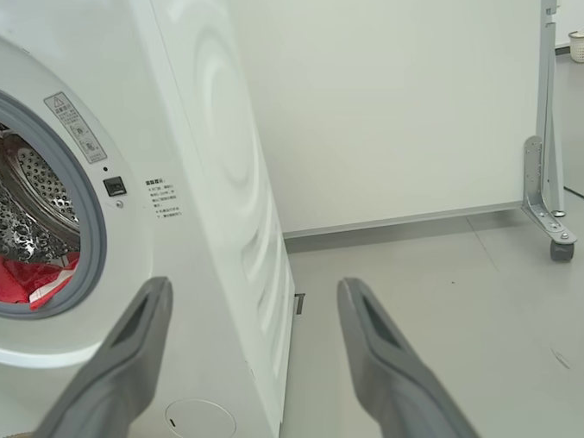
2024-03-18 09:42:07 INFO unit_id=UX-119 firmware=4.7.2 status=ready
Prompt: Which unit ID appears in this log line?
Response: UX-119

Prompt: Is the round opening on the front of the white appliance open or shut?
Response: Open

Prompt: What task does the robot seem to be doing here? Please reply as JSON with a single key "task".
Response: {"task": "loading or unloading laundry at a washing machine"}

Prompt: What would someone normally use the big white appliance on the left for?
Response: Washing clothes

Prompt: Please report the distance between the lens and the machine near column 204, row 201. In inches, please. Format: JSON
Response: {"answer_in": 17.2}

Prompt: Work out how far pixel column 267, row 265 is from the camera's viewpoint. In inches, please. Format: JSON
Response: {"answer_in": 26.5}

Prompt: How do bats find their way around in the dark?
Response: Many bats use echolocation, making high-pitched calls and listening for the echoes.

